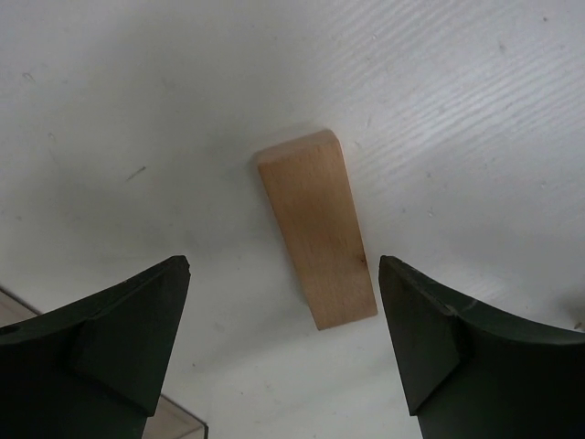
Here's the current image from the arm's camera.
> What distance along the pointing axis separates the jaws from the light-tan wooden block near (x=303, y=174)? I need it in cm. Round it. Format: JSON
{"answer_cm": 1}
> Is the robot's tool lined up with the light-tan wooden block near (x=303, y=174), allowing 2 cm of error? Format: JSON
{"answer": false}
